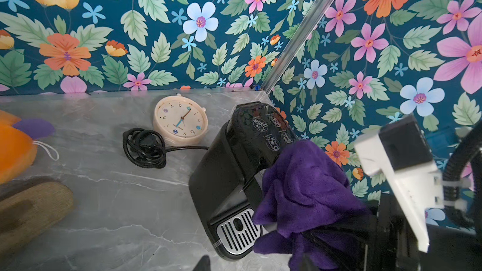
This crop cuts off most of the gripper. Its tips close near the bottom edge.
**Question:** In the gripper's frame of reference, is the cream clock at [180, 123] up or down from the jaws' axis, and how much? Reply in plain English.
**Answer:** The gripper's vertical error to the cream clock at [180, 123], expressed in its own frame, is 2.7 inches down.

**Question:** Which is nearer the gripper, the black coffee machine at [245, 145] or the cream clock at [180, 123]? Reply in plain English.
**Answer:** The black coffee machine is nearest.

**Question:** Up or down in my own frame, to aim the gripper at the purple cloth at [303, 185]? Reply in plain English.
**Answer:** For pointing at the purple cloth at [303, 185], the required vertical shift in gripper coordinates is down.

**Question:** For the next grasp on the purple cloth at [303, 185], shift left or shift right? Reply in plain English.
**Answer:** right

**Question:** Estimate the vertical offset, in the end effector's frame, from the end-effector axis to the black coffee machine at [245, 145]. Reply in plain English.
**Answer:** The gripper should go 1.4 inches down.

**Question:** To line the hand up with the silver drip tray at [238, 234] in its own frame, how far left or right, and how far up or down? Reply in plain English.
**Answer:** Go 1.7 inches to the left and 9.7 inches down.

